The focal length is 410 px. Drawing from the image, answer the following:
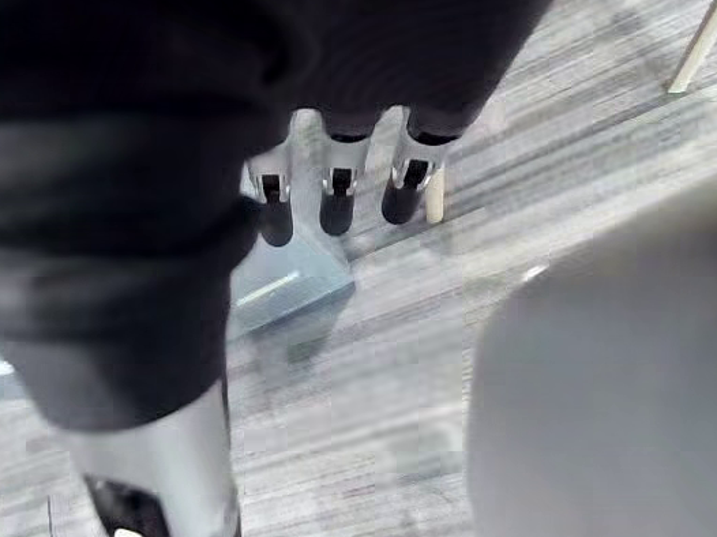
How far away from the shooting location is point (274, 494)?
600 mm

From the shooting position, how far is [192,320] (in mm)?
55

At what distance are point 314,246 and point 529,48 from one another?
19.18 inches

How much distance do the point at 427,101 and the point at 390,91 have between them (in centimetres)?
1.0

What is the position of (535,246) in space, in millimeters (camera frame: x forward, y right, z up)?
(601, 243, 30)

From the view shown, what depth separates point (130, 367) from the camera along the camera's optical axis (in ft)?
0.166

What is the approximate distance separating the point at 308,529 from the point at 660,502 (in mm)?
504

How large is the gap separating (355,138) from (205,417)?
0.301ft

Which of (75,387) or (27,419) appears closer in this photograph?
(75,387)

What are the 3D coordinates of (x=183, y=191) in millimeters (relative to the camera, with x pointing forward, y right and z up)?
(50, -22, 10)

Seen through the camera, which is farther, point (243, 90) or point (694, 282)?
point (694, 282)

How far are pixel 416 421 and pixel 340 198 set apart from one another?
494mm

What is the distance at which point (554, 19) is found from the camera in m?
0.674

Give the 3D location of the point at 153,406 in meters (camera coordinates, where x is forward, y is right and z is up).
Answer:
(0.054, -0.028, -0.019)

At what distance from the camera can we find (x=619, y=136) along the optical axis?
60.9cm

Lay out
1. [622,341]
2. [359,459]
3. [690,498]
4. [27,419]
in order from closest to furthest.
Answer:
1. [690,498]
2. [622,341]
3. [359,459]
4. [27,419]

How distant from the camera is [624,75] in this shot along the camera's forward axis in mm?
628

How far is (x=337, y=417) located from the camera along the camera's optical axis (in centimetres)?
60.6

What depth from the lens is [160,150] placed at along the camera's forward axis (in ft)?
0.151

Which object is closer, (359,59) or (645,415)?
(359,59)

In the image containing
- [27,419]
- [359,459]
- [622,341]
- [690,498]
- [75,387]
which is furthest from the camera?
[27,419]

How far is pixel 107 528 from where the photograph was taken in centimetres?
5.9

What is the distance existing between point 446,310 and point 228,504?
21.89 inches
